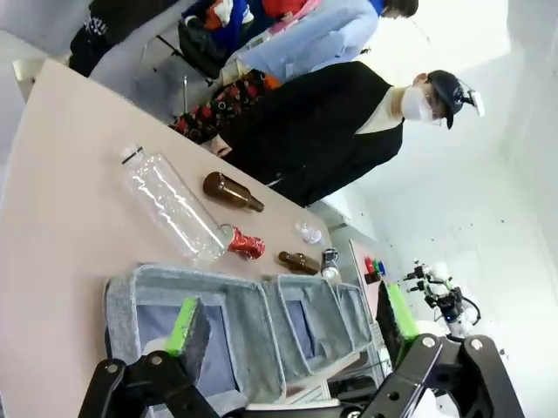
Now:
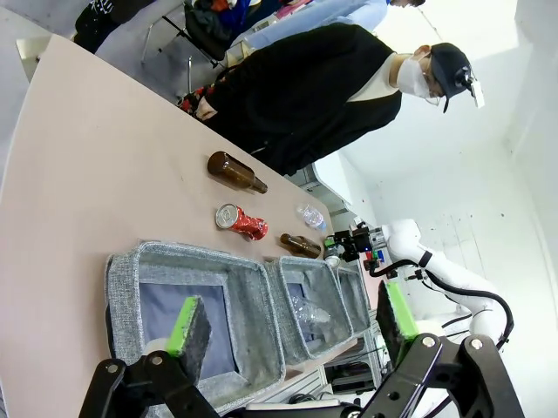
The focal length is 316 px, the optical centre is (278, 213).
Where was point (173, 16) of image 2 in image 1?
[167, 36]
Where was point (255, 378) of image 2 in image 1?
[256, 396]
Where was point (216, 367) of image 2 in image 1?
[217, 386]
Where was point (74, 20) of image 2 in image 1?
[69, 41]
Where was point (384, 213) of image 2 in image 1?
[384, 226]
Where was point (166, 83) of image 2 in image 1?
[162, 102]
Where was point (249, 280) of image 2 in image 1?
[248, 300]
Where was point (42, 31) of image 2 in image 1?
[37, 53]
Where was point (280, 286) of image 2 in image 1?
[278, 304]
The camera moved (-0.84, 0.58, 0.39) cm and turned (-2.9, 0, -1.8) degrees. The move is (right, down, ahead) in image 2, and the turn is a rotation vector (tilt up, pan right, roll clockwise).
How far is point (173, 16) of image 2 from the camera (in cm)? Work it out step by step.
Match in image 1: (167, 36)
Lens distortion: too large to triangulate
Depth ≈ 203.7 cm
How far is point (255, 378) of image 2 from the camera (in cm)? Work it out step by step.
Match in image 1: (256, 396)
Lens distortion: too large to triangulate
Depth ≈ 51.2 cm
